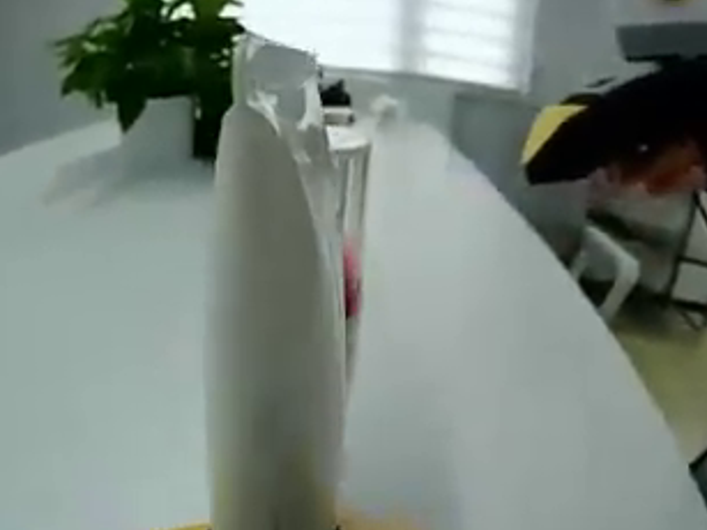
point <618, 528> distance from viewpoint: 204 mm.
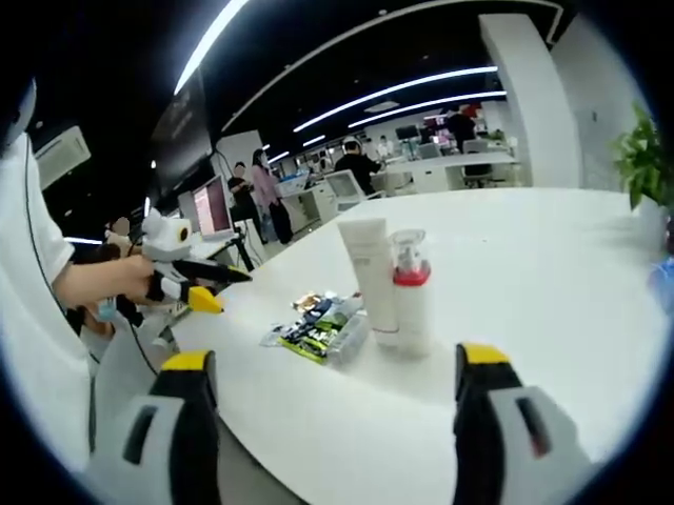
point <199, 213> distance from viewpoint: 903 mm.
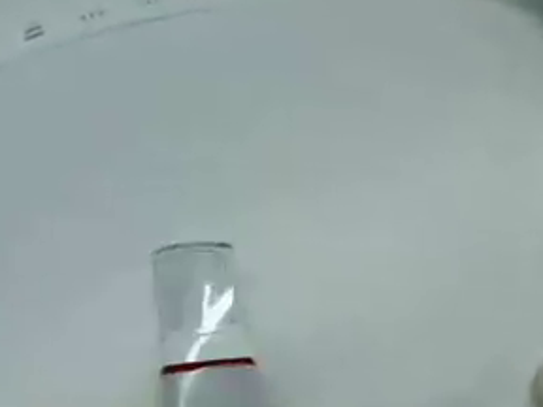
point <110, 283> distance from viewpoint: 135 mm.
